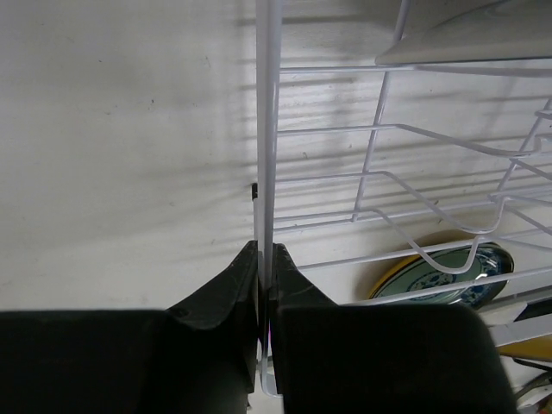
the spot at x=519, y=263 vs the spot at x=324, y=90, which is further away Answer: The spot at x=519, y=263.
From the camera, how far is the spot at x=111, y=79? A rough figure will do. Answer: 16 centimetres.
farther from camera: the spot at x=144, y=291 or the spot at x=66, y=335? Answer: The spot at x=144, y=291.
Camera distance of the spot at x=95, y=192? A rough figure will do. Answer: 19 centimetres.
please estimate depth for the spot at x=354, y=14
A rough figure will do. Answer: 16 centimetres.
